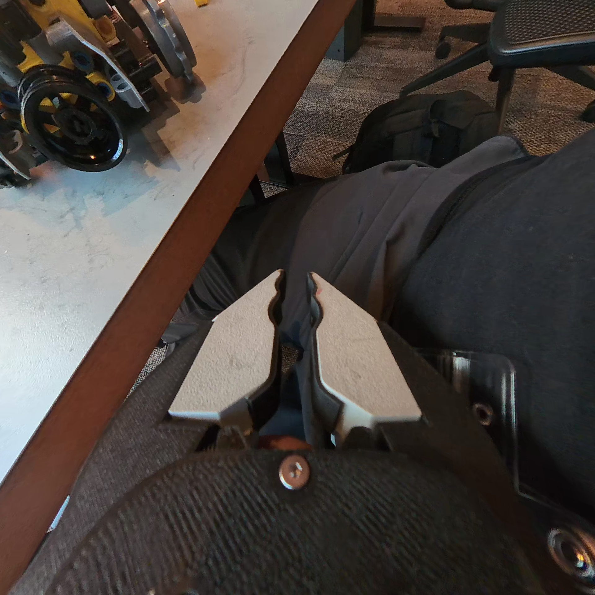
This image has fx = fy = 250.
In this photo, of the spot at pixel (588,440) and the spot at pixel (218,276), the more distant one is the spot at pixel (218,276).
For the spot at pixel (47,115) versus the spot at pixel (310,109), closer to the camera is the spot at pixel (47,115).
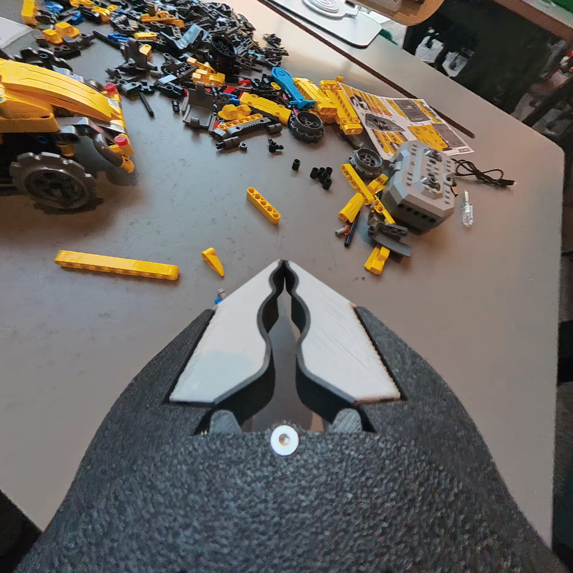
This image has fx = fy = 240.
In this photo, of the spot at pixel (522,463) and the spot at pixel (526,189), the more distant one is the spot at pixel (526,189).
For the spot at pixel (9,232) versus the spot at pixel (352,551), closer to the camera is the spot at pixel (352,551).
